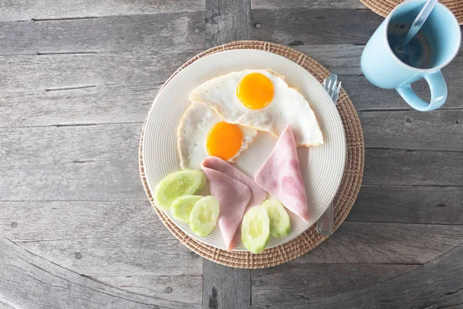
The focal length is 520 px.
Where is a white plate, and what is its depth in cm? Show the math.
Location: (251, 159)
Edge pixels: (152, 106), (343, 161)
Apparent size = √((343 - 152)² + (161 - 106)²) = 199 px
Real size ≈ 24.0 cm
Distance from the camera = focal length × real size / apparent size = 520 × 24.0 / 199 = 62.7 cm
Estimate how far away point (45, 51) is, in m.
0.75
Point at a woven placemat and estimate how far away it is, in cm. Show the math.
Location: (339, 200)
Edge pixels: (245, 266), (325, 69)
Apparent size = √((325 - 245)² + (266 - 69)²) = 213 px
Real size ≈ 26.9 cm
Distance from the camera = focal length × real size / apparent size = 520 × 26.9 / 213 = 65.7 cm
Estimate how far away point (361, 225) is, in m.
0.70
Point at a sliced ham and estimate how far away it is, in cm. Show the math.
Location: (285, 175)
Edge pixels: (280, 134), (305, 220)
Apparent size = √((305 - 280)² + (220 - 134)²) = 90 px
Real size ≈ 10.4 cm
Distance from the camera = focal length × real size / apparent size = 520 × 10.4 / 90 = 60.1 cm
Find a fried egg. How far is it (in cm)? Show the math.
Location: (260, 103)
Edge pixels: (200, 85), (319, 127)
Apparent size = √((319 - 200)² + (127 - 85)²) = 126 px
Real size ≈ 15.1 cm
Distance from the camera = focal length × real size / apparent size = 520 × 15.1 / 126 = 62.3 cm
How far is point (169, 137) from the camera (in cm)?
62.4
